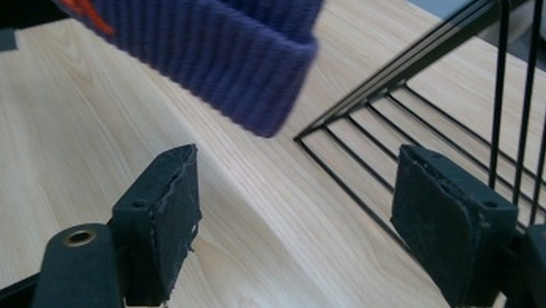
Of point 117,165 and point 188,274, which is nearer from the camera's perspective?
point 188,274

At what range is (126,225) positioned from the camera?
6.7 cm

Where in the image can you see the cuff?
(235,44)

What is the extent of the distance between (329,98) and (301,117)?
4.5cm

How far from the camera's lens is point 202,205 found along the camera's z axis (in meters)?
0.267

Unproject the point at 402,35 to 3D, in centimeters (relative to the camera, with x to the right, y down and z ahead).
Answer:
(17.5, -16.2, 46.2)

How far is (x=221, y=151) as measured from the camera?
304 millimetres

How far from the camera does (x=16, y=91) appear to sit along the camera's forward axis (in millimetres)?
332

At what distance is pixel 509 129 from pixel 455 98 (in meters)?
0.061

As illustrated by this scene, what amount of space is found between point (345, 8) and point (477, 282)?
501mm

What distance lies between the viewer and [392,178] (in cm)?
30.0

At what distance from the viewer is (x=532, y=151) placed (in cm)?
33.4

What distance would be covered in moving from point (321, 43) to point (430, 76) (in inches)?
5.37

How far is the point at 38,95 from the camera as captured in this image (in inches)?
13.03

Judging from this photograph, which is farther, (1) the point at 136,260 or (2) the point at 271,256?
(2) the point at 271,256

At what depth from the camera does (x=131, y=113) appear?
0.324 meters

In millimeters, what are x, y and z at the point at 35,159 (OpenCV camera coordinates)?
(-198, 5, 281)

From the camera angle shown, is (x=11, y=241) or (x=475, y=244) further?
(x=11, y=241)
